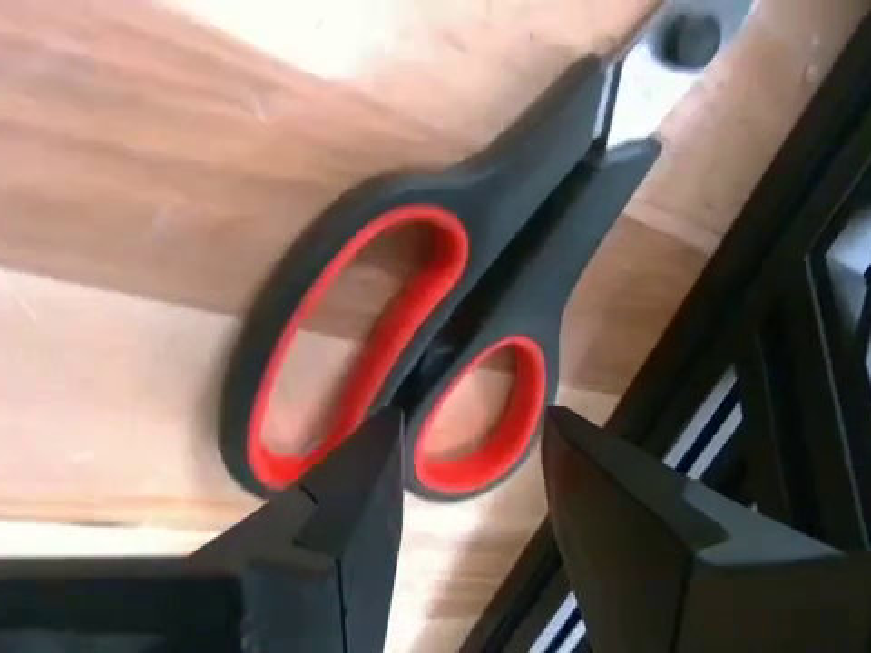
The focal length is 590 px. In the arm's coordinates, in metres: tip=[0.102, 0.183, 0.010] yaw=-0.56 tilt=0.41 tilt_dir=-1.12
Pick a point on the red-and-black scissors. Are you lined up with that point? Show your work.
Red-and-black scissors: pixel (398, 345)
Going straight down, the gripper lands at: (446, 372)
Gap right in the image ≈ -0.009 m
Gap up in the image ≈ 0.007 m
Image right, in the arm's axes = (cos(yaw), sin(yaw)) = (cos(-0.56), sin(-0.56)) = (0.847, -0.531)
Image up, in the arm's axes = (-sin(yaw), cos(yaw)) = (0.531, 0.847)
Move = gap right × image right + gap up × image up = -0.009 × (0.847, -0.531) + 0.007 × (0.531, 0.847) = (-0.004, 0.011) m
Goal = tip + move = (0.102, 0.183) + (-0.004, 0.011) = (0.098, 0.194) m
Distance to move = √((-0.004)² + 0.011²) = 0.012 m
Lined up (within 0.02 m)? 0.012 < 0.02, so yes
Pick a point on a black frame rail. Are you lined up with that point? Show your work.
Black frame rail: pixel (777, 272)
Going straight down, the gripper lands at: (446, 372)
Gap right in the image ≈ 0.085 m
Gap up in the image ≈ 0.010 m
Image right, in the arm's axes = (cos(yaw), sin(yaw)) = (cos(-0.56), sin(-0.56)) = (0.847, -0.531)
Image up, in the arm's axes = (-sin(yaw), cos(yaw)) = (0.531, 0.847)
Move = gap right × image right + gap up × image up = 0.085 × (0.847, -0.531) + 0.010 × (0.531, 0.847) = (0.077, -0.037) m
Goal = tip + move = (0.102, 0.183) + (0.077, -0.037) = (0.179, 0.146) m
Distance to move = √(0.077² + (-0.037)²) = 0.085 m
Lined up (within 0.02 m)? 0.085 ≥ 0.02, so no
